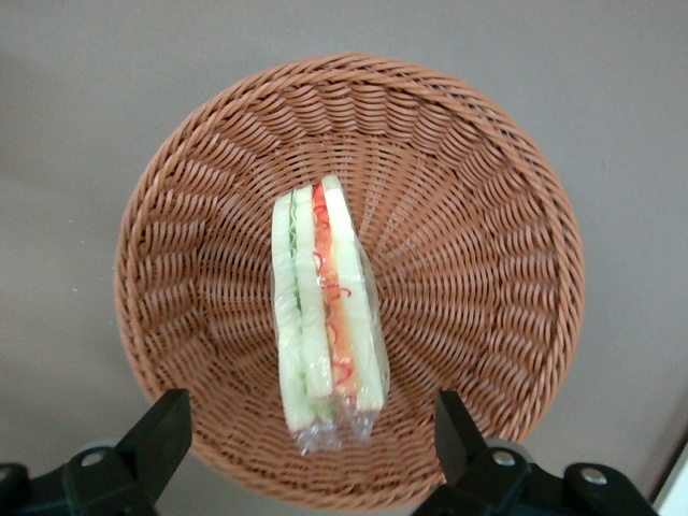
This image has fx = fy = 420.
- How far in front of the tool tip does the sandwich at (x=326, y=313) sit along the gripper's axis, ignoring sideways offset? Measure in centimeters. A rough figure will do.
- 6 centimeters.
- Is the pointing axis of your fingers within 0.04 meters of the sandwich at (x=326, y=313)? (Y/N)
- Y.
